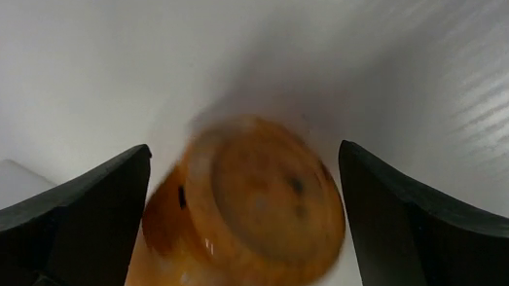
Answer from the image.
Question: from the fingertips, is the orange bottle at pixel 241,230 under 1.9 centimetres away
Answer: Nope.

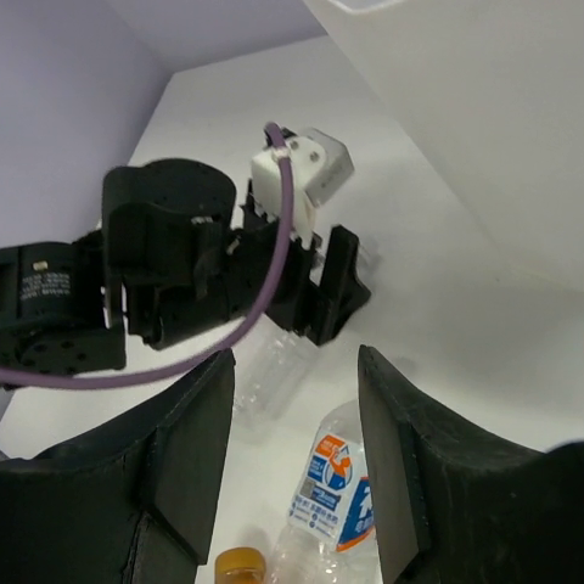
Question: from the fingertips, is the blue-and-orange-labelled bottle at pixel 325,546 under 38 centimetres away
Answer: Yep.

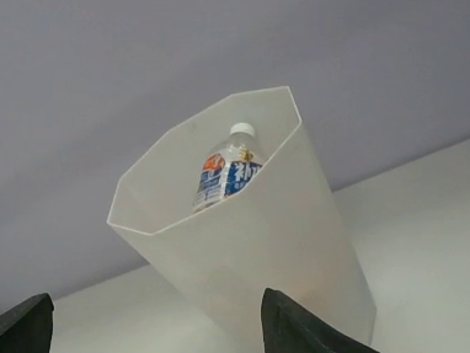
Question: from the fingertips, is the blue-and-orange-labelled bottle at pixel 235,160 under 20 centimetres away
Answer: Nope.

